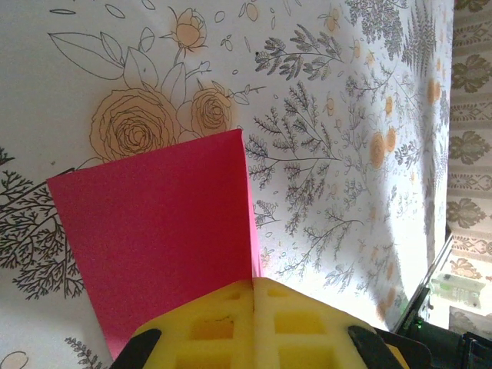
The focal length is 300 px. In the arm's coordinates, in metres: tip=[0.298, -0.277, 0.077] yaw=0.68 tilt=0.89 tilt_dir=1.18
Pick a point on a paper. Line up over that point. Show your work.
Paper: pixel (157, 222)
Spot straight below the gripper: (175, 264)
Offset right in the image ≈ -0.006 m
Offset up in the image ≈ 0.019 m
Image right, in the arm's axes = (cos(yaw), sin(yaw)) = (cos(0.68), sin(0.68)) = (0.778, 0.629)
Image up, in the arm's axes = (-sin(yaw), cos(yaw)) = (-0.629, 0.778)
Move = offset right · image right + offset up · image up = -0.006 · (0.778, 0.629) + 0.019 · (-0.629, 0.778) = (-0.017, 0.011) m
Target = tip + move = (0.298, -0.277) + (-0.017, 0.011) = (0.281, -0.266) m
Distance to move = √((-0.017)² + 0.011²) = 0.02025 m
Lined up to begin with (within 0.02 m)? 0.02025 ≥ 0.02, so no
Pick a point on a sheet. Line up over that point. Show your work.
Sheet: pixel (334, 88)
Spot straight below the gripper: (175, 264)
Offset right in the image ≈ 0.158 m
Offset up in the image ≈ 0.100 m
Image right, in the arm's axes = (cos(yaw), sin(yaw)) = (cos(0.68), sin(0.68)) = (0.778, 0.629)
Image up, in the arm's axes = (-sin(yaw), cos(yaw)) = (-0.629, 0.778)
Move = offset right · image right + offset up · image up = 0.158 · (0.778, 0.629) + 0.100 · (-0.629, 0.778) = (0.060, 0.177) m
Target = tip + move = (0.298, -0.277) + (0.060, 0.177) = (0.358, -0.100) m
Distance to move = √(0.060² + 0.177²) = 0.187 m
Lined up to begin with (within 0.02 m)? 0.187 ≥ 0.02, so no
